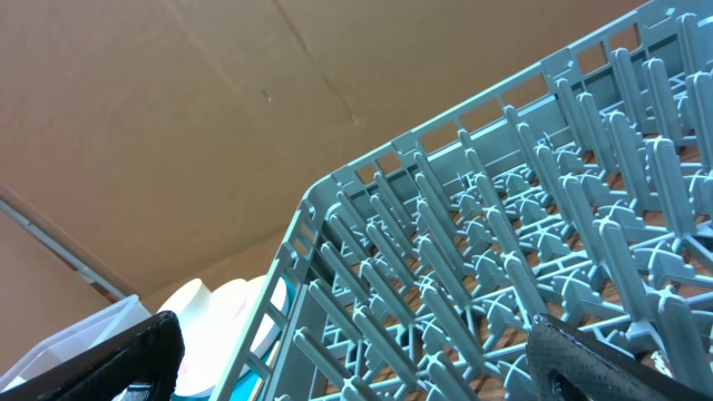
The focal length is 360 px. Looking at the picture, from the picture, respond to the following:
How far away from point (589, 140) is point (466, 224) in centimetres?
14.4

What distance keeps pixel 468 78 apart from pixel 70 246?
96.1 cm

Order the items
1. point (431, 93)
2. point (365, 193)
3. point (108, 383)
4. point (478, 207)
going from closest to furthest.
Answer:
point (108, 383), point (478, 207), point (365, 193), point (431, 93)

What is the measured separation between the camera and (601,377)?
6.8 centimetres

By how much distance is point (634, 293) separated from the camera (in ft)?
0.731

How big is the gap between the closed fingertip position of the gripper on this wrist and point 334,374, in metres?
0.201

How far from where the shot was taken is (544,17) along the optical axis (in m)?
0.484

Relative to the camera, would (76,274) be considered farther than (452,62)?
Yes

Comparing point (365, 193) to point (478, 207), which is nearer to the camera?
point (478, 207)

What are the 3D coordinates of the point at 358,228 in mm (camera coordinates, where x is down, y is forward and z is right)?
(40, 488, 7)

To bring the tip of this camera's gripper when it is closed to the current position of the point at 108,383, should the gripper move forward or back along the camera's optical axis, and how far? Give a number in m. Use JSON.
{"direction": "back", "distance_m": 0.027}

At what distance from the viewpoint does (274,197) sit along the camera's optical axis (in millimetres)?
699

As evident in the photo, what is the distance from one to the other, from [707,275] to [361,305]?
280 mm

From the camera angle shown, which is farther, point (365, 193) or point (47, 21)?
point (47, 21)

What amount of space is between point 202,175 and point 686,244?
2.279 feet

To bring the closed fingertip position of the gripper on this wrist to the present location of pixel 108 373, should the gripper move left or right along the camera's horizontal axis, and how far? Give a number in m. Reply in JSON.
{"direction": "left", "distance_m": 0.046}

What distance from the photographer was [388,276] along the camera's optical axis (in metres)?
0.391

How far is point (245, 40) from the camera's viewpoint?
55.3 centimetres

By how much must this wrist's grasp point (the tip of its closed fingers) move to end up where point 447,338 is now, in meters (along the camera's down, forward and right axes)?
(0.074, 0.187, 0.074)

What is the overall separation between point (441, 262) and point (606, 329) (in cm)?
11.8

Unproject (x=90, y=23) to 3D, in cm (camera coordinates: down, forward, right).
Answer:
(-28.2, 57.6, -42.3)

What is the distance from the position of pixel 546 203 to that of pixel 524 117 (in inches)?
3.64

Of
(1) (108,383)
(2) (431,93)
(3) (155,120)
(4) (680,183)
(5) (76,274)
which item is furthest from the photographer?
(5) (76,274)

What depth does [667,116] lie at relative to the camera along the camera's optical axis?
0.290 metres

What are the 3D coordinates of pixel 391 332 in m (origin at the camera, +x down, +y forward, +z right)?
(0.123, 0.332, 0.035)

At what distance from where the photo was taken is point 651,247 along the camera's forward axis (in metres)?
0.262

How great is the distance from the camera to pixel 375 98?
57.2 centimetres
